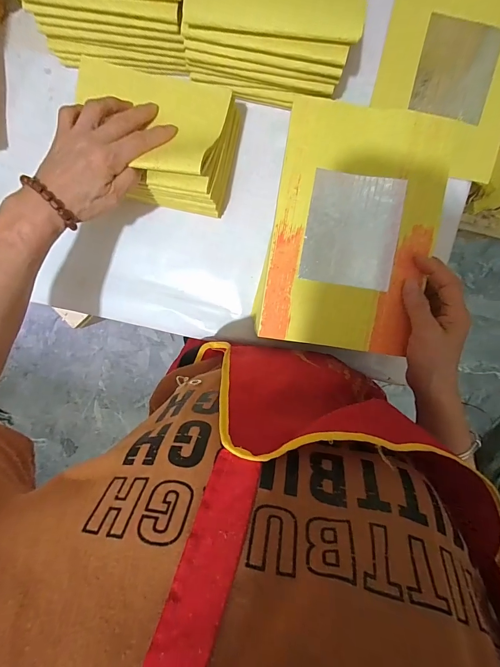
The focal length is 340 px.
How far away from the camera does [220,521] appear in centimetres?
16.1

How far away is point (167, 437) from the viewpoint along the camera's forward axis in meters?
0.203

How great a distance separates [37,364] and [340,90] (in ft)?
4.881

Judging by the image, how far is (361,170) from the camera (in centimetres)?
32.0

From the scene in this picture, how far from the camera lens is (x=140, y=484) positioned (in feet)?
0.593

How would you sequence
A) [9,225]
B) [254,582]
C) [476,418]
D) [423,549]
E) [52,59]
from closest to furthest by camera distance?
[254,582]
[423,549]
[9,225]
[52,59]
[476,418]

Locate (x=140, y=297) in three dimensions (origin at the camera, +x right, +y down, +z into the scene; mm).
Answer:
(-145, -47, 447)

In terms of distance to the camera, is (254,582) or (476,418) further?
(476,418)

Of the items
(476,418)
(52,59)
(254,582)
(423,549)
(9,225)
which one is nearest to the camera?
(254,582)

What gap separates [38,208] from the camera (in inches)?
11.63

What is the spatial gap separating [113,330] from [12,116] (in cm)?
100.0

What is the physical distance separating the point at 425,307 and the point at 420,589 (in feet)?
0.757

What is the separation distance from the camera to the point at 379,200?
32.2 cm

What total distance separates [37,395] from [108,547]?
5.056 ft

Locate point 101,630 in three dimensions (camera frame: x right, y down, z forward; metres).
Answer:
(-0.059, 0.117, 0.133)

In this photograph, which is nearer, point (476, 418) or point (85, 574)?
point (85, 574)

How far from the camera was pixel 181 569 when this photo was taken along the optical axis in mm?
146

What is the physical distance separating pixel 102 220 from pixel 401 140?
0.347 meters

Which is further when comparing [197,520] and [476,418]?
[476,418]

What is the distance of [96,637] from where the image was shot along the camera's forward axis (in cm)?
13.1

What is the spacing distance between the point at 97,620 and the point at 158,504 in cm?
4.8

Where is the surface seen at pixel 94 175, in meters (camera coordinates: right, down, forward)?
(-0.141, -0.143, 0.304)

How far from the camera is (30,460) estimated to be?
0.861 feet
